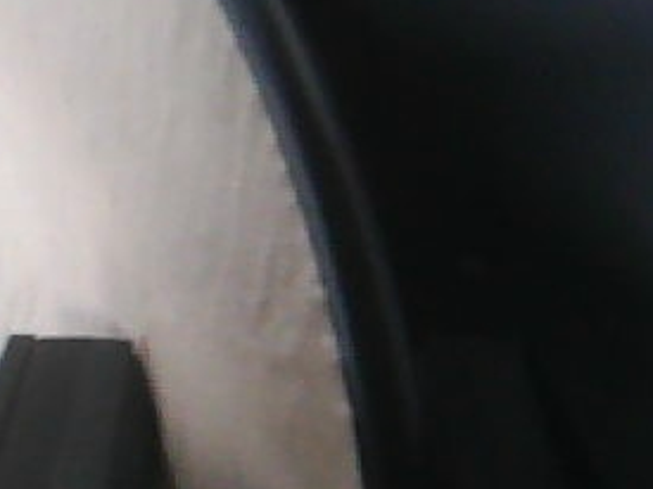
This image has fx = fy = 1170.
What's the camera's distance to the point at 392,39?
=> About 13.5 centimeters.
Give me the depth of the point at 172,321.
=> The depth is 11.2 centimeters.
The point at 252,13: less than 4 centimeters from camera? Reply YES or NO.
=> NO.
